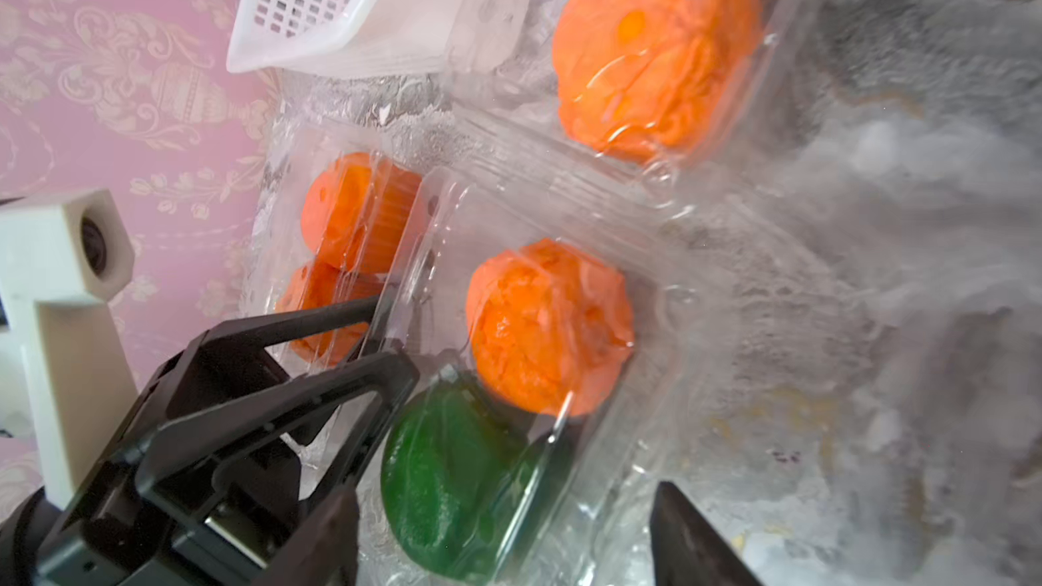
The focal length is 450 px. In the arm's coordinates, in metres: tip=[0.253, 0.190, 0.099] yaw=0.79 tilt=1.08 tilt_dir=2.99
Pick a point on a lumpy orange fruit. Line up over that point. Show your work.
Lumpy orange fruit: pixel (547, 304)
Going straight down, the gripper lands at: (697, 477)
Error right in the image ≈ -0.022 m
Error up in the image ≈ 0.052 m
Image right, in the arm's axes = (cos(yaw), sin(yaw)) = (cos(0.79), sin(0.79)) = (0.704, 0.710)
Image up, in the arm's axes = (-sin(yaw), cos(yaw)) = (-0.710, 0.704)
Move = error right · image right + error up · image up = -0.022 · (0.704, 0.710) + 0.052 · (-0.710, 0.704) = (-0.052, 0.021) m
New position = tip + move = (0.253, 0.190) + (-0.052, 0.021) = (0.201, 0.211) m
Distance to move = √((-0.052)² + 0.021²) = 0.056 m
Lined up before the move (within 0.02 m)? 0.056 ≥ 0.02, so no
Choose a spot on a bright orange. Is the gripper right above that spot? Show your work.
Bright orange: pixel (659, 30)
Going straight down, the gripper lands at: (697, 477)
Error right in the image ≈ 0.031 m (measured in the arm's xy plane; from this camera angle, the point appears left of the landing spot)
Error up in the image ≈ 0.119 m
Image right, in the arm's axes = (cos(yaw), sin(yaw)) = (cos(0.79), sin(0.79)) = (0.704, 0.710)
Image up, in the arm's axes = (-sin(yaw), cos(yaw)) = (-0.710, 0.704)
Move = error right · image right + error up · image up = 0.031 · (0.704, 0.710) + 0.119 · (-0.710, 0.704) = (-0.063, 0.106) m
New position = tip + move = (0.253, 0.190) + (-0.063, 0.106) = (0.190, 0.296) m
Distance to move = √((-0.063)² + 0.106²) = 0.123 m
Lined up (within 0.02 m)? 0.123 ≥ 0.02, so no
